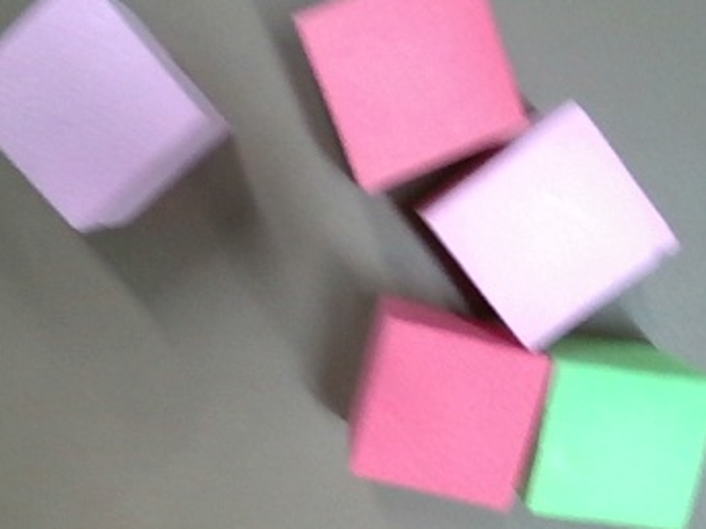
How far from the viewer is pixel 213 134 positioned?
0.308 m

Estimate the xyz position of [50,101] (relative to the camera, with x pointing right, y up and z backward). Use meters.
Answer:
(-0.098, 0.052, -0.264)

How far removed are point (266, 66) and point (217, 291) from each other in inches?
3.62

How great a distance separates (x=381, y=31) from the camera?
264 mm

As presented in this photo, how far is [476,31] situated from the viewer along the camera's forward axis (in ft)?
0.865

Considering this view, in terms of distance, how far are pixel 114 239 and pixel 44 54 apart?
89 millimetres

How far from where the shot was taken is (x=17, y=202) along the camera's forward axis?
1.081 feet

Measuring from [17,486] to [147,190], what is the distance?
0.151 metres

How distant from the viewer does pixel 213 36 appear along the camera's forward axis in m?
0.322

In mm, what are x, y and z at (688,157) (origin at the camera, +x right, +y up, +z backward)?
(135, 43, -326)

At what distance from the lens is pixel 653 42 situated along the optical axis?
32.1 cm

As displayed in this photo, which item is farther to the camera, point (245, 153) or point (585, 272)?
point (245, 153)

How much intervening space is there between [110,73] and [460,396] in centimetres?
15.8

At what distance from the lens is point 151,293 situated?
0.333 meters

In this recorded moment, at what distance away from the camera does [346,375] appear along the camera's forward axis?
1.106ft

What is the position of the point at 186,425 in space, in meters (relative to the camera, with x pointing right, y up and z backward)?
(-0.072, -0.070, -0.340)

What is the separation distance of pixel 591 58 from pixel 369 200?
0.103 meters

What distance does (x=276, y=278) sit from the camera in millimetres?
332

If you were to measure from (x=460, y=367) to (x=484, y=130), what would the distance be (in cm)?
8.0

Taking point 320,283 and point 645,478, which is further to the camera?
point 320,283

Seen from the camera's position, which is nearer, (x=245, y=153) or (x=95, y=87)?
(x=95, y=87)
